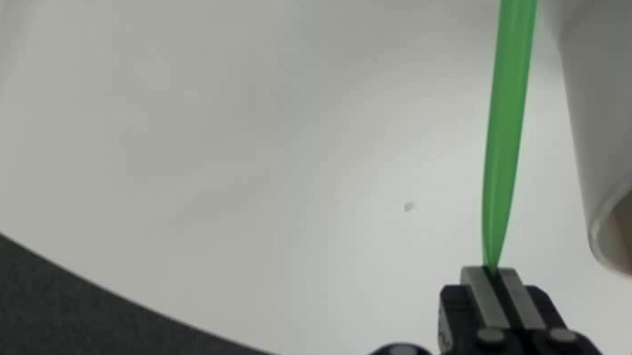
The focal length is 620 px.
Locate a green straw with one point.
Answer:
(510, 80)

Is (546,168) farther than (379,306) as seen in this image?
No

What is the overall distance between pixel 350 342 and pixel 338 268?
0.380 feet

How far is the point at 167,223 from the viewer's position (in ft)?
1.268

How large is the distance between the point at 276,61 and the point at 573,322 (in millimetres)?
337

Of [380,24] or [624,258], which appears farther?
[380,24]

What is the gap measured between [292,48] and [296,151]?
0.067m

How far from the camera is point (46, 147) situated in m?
0.339

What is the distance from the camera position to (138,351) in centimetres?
224.1

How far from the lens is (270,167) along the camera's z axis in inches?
13.58

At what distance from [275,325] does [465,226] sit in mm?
186

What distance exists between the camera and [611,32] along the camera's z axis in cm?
23.3

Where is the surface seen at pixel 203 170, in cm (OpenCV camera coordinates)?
(-6.1, -0.3, 34.7)

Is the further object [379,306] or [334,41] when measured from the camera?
[379,306]

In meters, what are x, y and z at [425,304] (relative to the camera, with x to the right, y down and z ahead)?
(0.084, 0.097, 0.459)

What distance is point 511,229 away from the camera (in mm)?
382

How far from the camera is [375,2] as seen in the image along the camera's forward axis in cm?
26.5

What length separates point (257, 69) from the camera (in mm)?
294
